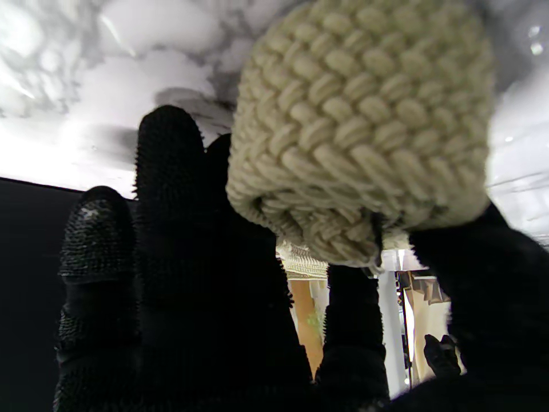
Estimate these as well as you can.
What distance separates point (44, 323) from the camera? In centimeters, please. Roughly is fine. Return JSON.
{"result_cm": 12}
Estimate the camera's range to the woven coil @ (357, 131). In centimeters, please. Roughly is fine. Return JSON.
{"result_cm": 5}
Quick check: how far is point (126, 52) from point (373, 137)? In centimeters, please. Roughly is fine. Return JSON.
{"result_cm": 5}
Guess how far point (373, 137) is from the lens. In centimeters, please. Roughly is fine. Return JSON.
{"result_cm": 5}
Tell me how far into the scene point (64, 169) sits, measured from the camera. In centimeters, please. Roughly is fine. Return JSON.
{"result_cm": 12}
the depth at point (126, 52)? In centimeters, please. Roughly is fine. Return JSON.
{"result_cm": 6}
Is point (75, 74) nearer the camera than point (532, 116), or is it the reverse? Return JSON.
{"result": "point (75, 74)"}
